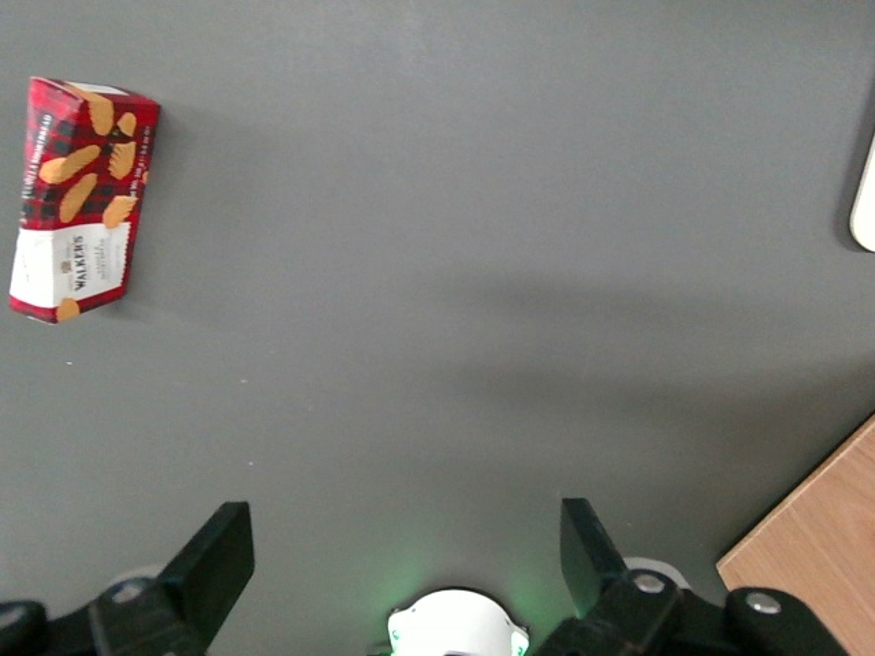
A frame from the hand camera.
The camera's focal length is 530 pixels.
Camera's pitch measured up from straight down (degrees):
21
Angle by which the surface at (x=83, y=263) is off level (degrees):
85
